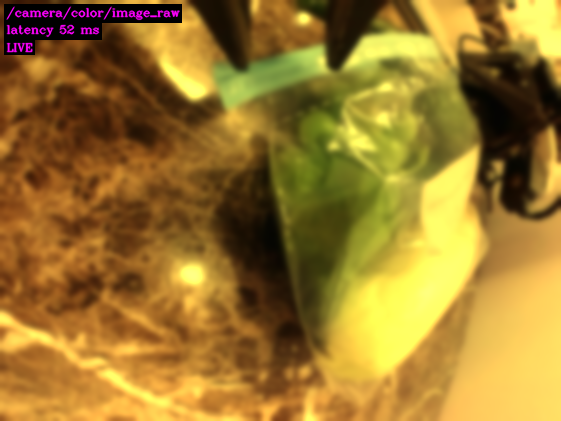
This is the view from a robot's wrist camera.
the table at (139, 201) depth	10 cm.
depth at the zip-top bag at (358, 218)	11 cm.
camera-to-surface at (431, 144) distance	12 cm.
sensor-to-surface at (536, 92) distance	18 cm.
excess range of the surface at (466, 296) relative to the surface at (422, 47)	33 cm.
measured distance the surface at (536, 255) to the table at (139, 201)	69 cm.
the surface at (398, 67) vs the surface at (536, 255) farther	The surface at (536, 255).
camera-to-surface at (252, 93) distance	10 cm.
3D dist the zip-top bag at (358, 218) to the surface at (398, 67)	7 cm.
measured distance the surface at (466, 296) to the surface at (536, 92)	39 cm.
